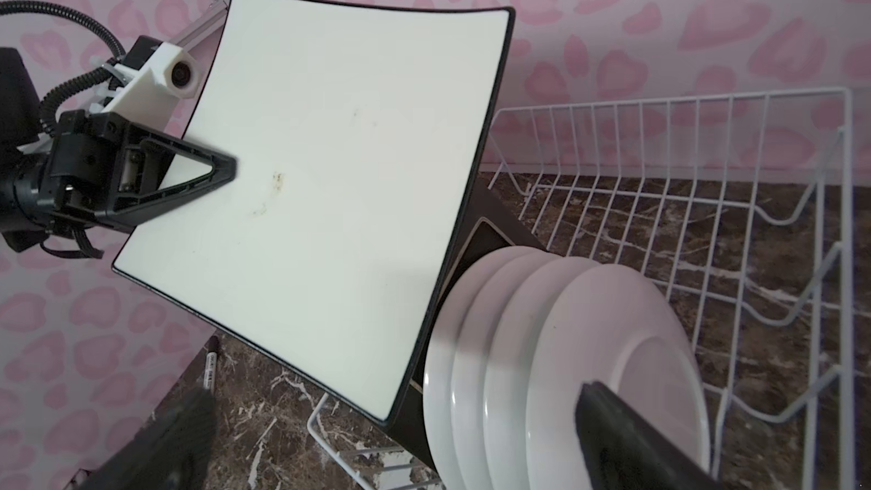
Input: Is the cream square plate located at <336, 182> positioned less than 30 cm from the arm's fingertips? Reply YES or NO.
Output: YES
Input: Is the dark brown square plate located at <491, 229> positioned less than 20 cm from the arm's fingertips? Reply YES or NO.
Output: NO
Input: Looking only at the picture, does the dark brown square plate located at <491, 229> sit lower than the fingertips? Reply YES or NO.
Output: NO
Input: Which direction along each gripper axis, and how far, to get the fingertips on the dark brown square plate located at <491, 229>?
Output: right 8.8 cm; down 8.0 cm; forward 20.7 cm
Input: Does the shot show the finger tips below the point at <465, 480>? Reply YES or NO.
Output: NO
